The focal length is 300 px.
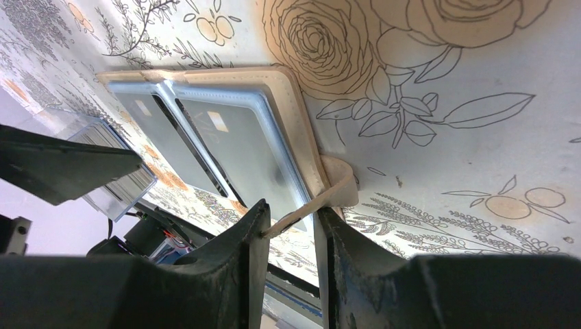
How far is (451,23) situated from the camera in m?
0.064

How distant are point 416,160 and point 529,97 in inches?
1.47

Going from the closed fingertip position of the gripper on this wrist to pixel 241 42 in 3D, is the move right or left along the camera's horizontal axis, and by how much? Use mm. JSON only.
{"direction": "left", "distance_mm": 18}

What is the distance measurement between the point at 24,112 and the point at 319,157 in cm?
77.9

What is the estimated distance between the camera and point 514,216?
0.092 m

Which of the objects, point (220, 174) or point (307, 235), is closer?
point (220, 174)

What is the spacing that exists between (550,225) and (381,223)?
0.063 metres

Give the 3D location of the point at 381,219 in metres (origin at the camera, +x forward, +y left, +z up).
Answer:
(0.136, -0.041, -0.024)

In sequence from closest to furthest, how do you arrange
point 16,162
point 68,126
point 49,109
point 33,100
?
point 16,162 < point 68,126 < point 49,109 < point 33,100

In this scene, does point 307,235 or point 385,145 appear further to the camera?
point 307,235

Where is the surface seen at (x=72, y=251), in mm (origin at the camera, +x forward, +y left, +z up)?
(750, 564, -213)

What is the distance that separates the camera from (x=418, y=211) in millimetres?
117

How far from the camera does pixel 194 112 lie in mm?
142

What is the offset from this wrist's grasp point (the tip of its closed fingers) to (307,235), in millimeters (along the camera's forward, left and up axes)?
(54, -10, -28)

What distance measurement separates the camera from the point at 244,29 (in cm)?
10.0

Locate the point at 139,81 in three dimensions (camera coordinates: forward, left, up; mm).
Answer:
(161, 84, 47)

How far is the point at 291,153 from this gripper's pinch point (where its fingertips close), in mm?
34

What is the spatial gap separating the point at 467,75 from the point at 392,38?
0.066 feet

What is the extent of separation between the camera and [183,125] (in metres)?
0.161

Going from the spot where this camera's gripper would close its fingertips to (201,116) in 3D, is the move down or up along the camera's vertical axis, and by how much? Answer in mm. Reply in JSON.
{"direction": "up", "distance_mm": 43}

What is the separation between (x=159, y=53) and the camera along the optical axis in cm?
14.2

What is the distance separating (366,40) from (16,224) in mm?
245

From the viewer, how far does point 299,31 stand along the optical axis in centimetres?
8.8

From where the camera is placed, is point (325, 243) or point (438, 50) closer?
point (438, 50)

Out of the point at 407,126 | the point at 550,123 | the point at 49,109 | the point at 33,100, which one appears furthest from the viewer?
the point at 33,100

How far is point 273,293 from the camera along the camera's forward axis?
0.424 metres

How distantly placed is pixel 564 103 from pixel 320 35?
0.060 metres
